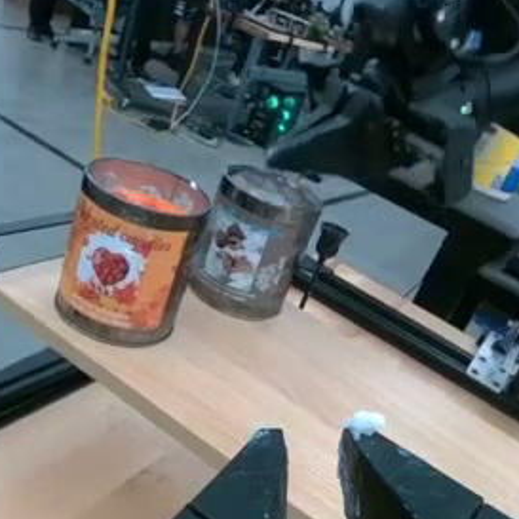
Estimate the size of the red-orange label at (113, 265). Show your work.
Real size ≈ 6.2 cm
Edge pixels: (68, 251), (171, 284)
Apparent size = sqrt((171 - 68)^2 + (284 - 251)^2) = 108 px
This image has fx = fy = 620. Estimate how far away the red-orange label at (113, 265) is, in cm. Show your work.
Depth = focal length * real size / apparent size = 620 * 6.2 / 108 = 35.6 cm
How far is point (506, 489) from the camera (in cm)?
38.1
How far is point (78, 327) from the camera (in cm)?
36.7
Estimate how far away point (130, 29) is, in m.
4.00
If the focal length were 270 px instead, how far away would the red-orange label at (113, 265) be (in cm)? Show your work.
Depth = focal length * real size / apparent size = 270 * 6.2 / 108 = 15.5 cm
